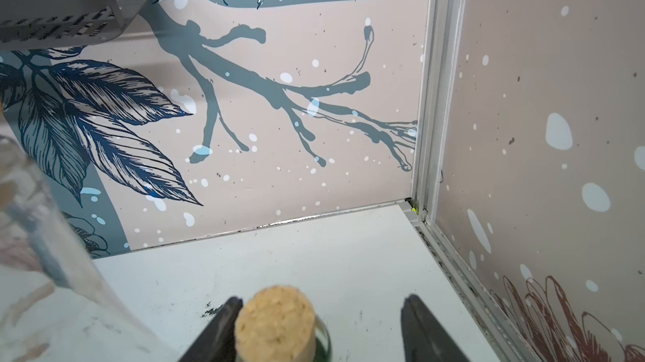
(1) Determine the left-right offset of the corked bottle at column 280, row 330 from the fingertips.
Solution: Roughly 12 millimetres to the left for the corked bottle at column 280, row 330.
